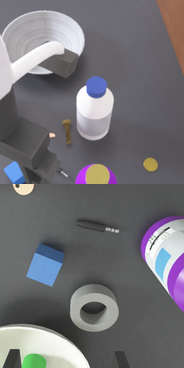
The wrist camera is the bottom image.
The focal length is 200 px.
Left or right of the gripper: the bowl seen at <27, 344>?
I'm going with left.
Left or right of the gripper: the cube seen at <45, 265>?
I'm going with left.
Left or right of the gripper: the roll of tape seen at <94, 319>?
I'm going with right.
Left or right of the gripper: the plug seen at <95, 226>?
I'm going with right.
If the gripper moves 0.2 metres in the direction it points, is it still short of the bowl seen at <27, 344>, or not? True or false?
False.
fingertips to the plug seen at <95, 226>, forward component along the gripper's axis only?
It's 9.9 centimetres.
